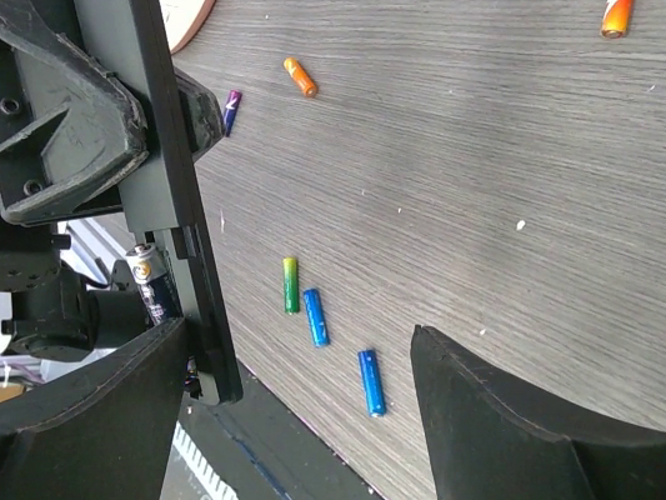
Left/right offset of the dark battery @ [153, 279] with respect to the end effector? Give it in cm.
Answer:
left: 4.4
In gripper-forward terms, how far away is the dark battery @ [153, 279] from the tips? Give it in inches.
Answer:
0.4
